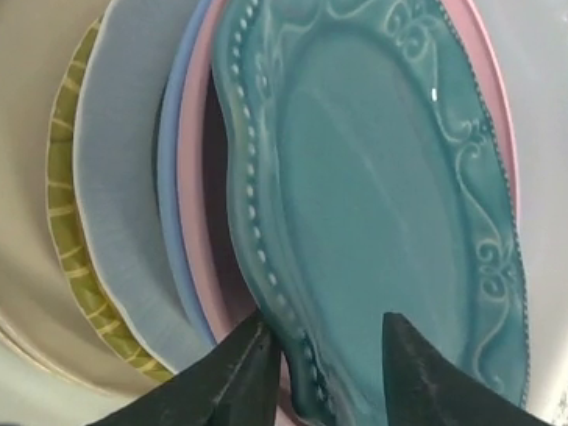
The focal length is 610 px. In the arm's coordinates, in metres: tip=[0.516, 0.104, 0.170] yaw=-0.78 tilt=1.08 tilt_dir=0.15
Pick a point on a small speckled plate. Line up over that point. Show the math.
Small speckled plate: pixel (95, 306)
Going straight down, the gripper lands at: (323, 323)
Error right in the picture ≈ -0.012 m
Error up in the picture ≈ -0.006 m (as if seen from straight overhead; perspective puts the point's pixel above the landing spot)
Picture right, in the arm's axes = (cos(yaw), sin(yaw)) = (cos(-0.78), sin(-0.78)) = (0.711, -0.703)
Picture up, in the arm's axes = (-sin(yaw), cos(yaw)) = (0.703, 0.711)
Move = error right * picture right + error up * picture up = -0.012 * (0.711, -0.703) + (-0.006) * (0.703, 0.711) = (-0.013, 0.004) m
New position = tip + move = (0.516, 0.104) + (-0.013, 0.004) = (0.503, 0.108) m
Length of the move = sqrt((-0.013)^2 + 0.004^2) = 0.014 m
Already lined up (within 0.02 m)? 0.014 < 0.02, so yes
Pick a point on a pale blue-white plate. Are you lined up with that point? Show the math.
Pale blue-white plate: pixel (149, 14)
Going straight down, the gripper lands at: (323, 323)
Error right in the picture ≈ -0.007 m
Error up in the picture ≈ 0.084 m
Picture right, in the arm's axes = (cos(yaw), sin(yaw)) = (cos(-0.78), sin(-0.78)) = (0.711, -0.703)
Picture up, in the arm's axes = (-sin(yaw), cos(yaw)) = (0.703, 0.711)
Move = error right * picture right + error up * picture up = -0.007 * (0.711, -0.703) + 0.084 * (0.703, 0.711) = (0.054, 0.065) m
New position = tip + move = (0.516, 0.104) + (0.054, 0.065) = (0.570, 0.169) m
Length of the move = sqrt(0.054^2 + 0.065^2) = 0.085 m
Lined up (within 0.02 m)? 0.085 >= 0.02, so no
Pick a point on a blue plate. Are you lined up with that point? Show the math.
Blue plate: pixel (166, 166)
Going straight down, the gripper lands at: (323, 323)
Error right in the picture ≈ -0.025 m
Error up in the picture ≈ 0.038 m
Picture right, in the arm's axes = (cos(yaw), sin(yaw)) = (cos(-0.78), sin(-0.78)) = (0.711, -0.703)
Picture up, in the arm's axes = (-sin(yaw), cos(yaw)) = (0.703, 0.711)
Move = error right * picture right + error up * picture up = -0.025 * (0.711, -0.703) + 0.038 * (0.703, 0.711) = (0.009, 0.045) m
New position = tip + move = (0.516, 0.104) + (0.009, 0.045) = (0.525, 0.149) m
Length of the move = sqrt(0.009^2 + 0.045^2) = 0.046 m
Lined up (within 0.02 m)? 0.046 >= 0.02, so no
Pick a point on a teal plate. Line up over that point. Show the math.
Teal plate: pixel (370, 198)
Going straight down, the gripper lands at: (323, 323)
Error right in the picture ≈ 0.039 m
Error up in the picture ≈ 0.030 m
Picture right, in the arm's axes = (cos(yaw), sin(yaw)) = (cos(-0.78), sin(-0.78)) = (0.711, -0.703)
Picture up, in the arm's axes = (-sin(yaw), cos(yaw)) = (0.703, 0.711)
Move = error right * picture right + error up * picture up = 0.039 * (0.711, -0.703) + 0.030 * (0.703, 0.711) = (0.049, -0.006) m
New position = tip + move = (0.516, 0.104) + (0.049, -0.006) = (0.565, 0.098) m
Length of the move = sqrt(0.049^2 + (-0.006)^2) = 0.049 m
Already lined up (within 0.02 m)? 0.049 >= 0.02, so no
